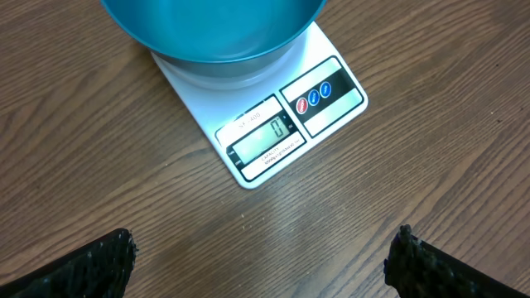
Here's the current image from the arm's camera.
[request] Can you tell me the distance from the gripper's fingers to the white scale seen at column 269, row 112 (cm)? Round it. Number only.
[reply] 17
[request] With 20 centimetres more along my pointing direction, would I still be short of the display seen at column 269, row 133?
[reply] No.
